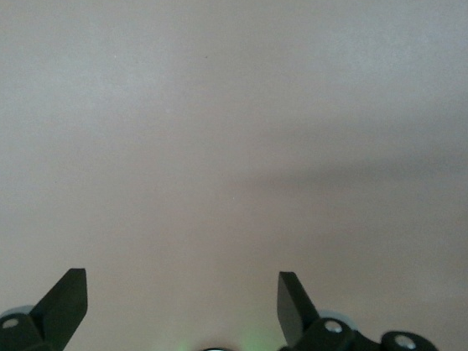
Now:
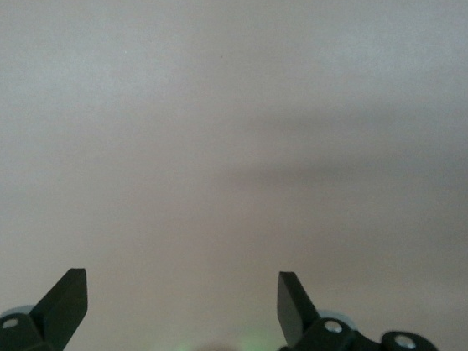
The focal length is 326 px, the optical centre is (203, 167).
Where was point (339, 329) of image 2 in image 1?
on the gripper
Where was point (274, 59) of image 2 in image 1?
[258, 56]
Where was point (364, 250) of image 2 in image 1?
[358, 241]
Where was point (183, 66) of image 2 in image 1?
[170, 67]
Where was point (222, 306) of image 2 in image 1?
[220, 302]
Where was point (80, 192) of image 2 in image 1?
[77, 194]
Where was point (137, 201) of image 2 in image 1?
[132, 201]
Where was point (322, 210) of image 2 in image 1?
[313, 202]
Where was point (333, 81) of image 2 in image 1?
[317, 76]
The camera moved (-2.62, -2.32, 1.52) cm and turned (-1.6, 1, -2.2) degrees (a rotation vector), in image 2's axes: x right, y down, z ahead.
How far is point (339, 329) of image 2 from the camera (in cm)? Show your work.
In image 1: it moves with the camera, so can't triangulate
Depth: about 10.4 cm
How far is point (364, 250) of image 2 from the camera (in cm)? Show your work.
In image 1: (358, 241)
Lens distortion: small
With the camera's turn undone = (358, 241) rotated by (1.6, -1, 2.2) degrees = (347, 237)
Parallax in x = 347 - 364 = -17 px
Pixels from centre = 347 - 203 = 144 px
Depth = (focal length * move right - pixels from centre * move ahead) / parallax = (326 * (-2.62) - 144 * 1.52) / (-17) = (-854.12 - 218.88) / (-17) = -1073 / (-17) = 63.1 cm
